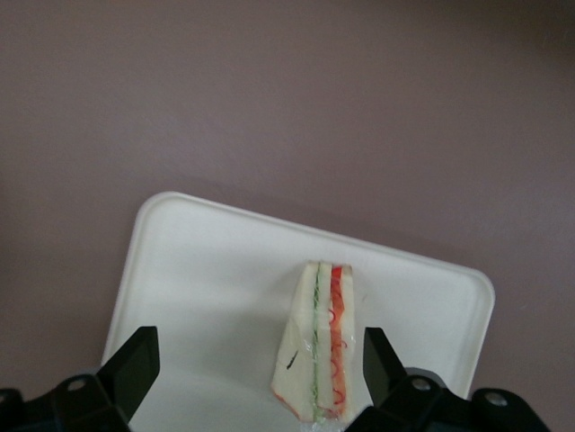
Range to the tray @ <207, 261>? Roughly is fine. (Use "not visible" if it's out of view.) From where the picture was taken, the tray @ <207, 261> is about 14 in away.
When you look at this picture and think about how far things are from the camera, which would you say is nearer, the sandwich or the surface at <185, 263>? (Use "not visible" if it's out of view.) Of the sandwich and the surface at <185, 263>, the one in front from the camera's view is the sandwich.
